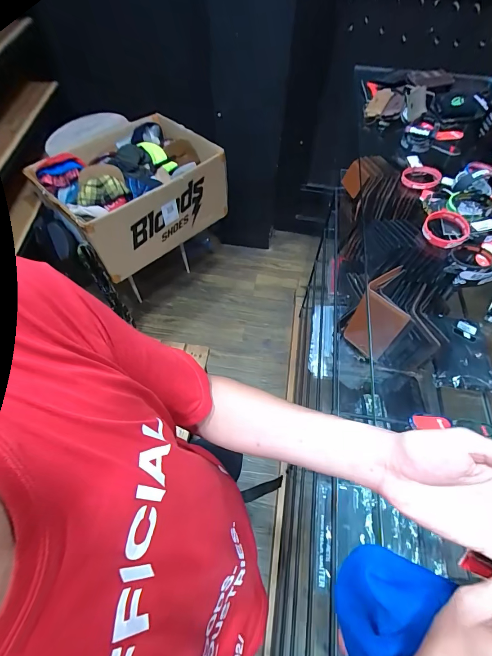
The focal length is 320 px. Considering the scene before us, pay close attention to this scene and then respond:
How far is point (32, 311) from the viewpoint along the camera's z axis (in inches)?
8.80

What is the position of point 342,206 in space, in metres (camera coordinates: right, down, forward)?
(0.332, -0.419, 1.110)

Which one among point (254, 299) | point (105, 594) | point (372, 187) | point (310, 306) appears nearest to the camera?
point (105, 594)

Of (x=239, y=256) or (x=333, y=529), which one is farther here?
(x=239, y=256)

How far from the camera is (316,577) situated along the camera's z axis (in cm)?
80.9

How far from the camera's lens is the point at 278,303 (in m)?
1.89

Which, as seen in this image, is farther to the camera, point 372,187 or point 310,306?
point 310,306

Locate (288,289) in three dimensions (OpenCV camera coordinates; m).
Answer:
(0.260, -0.236, 1.976)

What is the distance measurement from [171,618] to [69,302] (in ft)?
0.87

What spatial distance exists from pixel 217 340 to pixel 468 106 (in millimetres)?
1406

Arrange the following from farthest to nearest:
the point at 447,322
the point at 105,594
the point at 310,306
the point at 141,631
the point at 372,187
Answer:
the point at 310,306 > the point at 372,187 > the point at 447,322 > the point at 141,631 > the point at 105,594

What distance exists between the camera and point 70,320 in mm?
246

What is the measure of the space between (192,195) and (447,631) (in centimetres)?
145.9

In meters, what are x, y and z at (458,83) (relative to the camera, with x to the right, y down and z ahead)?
(0.534, -0.615, 0.814)

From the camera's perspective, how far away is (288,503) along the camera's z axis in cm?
129.8

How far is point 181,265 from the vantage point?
202.3 cm

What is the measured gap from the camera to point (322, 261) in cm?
141.2

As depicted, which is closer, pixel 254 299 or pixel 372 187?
pixel 372 187

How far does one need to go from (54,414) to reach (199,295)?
178.3cm

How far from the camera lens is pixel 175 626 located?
0.26m

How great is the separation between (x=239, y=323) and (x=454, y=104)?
1.31 metres

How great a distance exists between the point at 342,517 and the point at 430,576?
0.66 meters

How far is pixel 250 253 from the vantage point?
217.9 centimetres
